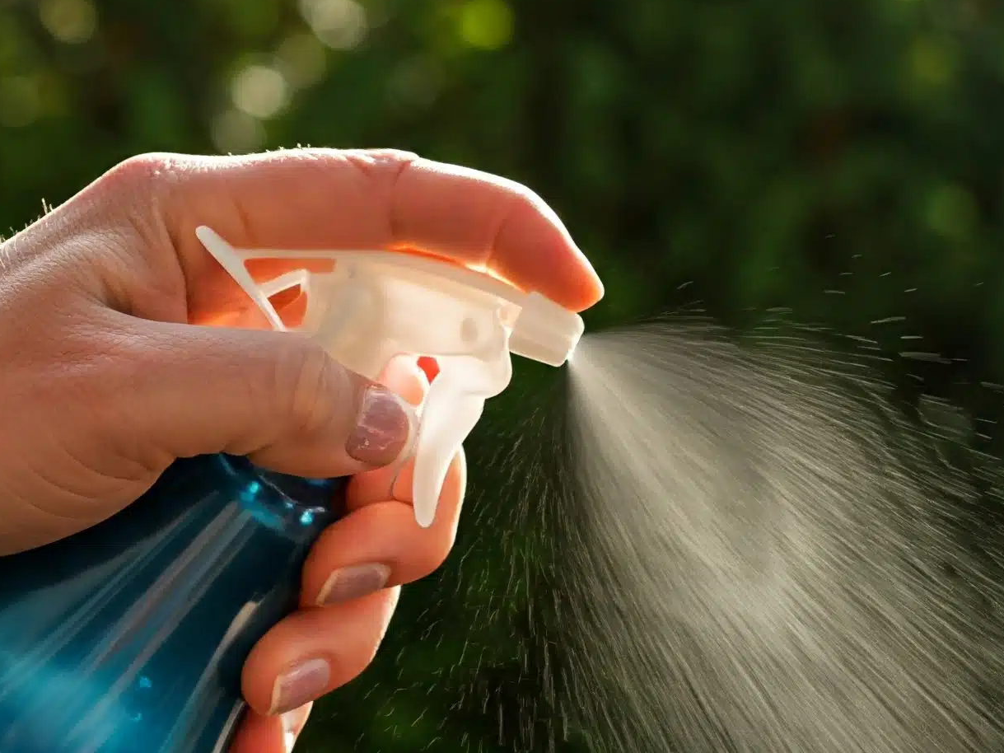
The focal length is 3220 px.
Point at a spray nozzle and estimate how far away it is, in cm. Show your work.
Pixel: (414, 329)
Edge pixels: (198, 241), (563, 362)
Size in pixels = sqrt((563 - 198)**2 + (362 - 241)**2) = 385 px
True size ~ 8.3 cm
Depth = focal length * true size / size in pixels = 3220 * 8.3 / 385 = 69.4 cm
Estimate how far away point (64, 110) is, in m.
1.42
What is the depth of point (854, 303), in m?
1.48
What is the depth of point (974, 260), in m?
1.48
